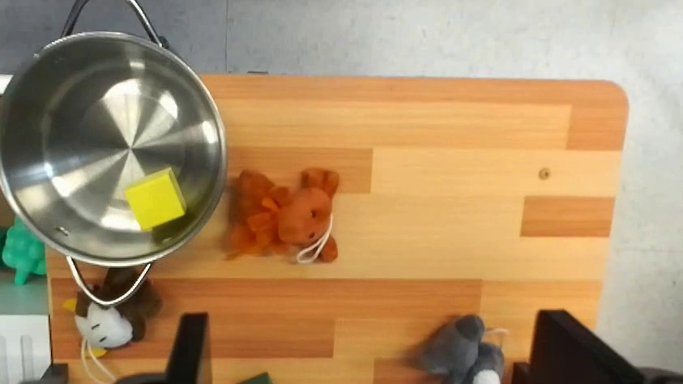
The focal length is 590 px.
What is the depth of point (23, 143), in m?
0.357
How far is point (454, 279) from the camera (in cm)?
43.5
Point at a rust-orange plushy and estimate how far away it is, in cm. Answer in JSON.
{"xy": [291, 215], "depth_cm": 39.3}
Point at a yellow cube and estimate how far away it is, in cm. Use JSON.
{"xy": [155, 198], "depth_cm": 38.2}
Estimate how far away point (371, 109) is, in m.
0.403
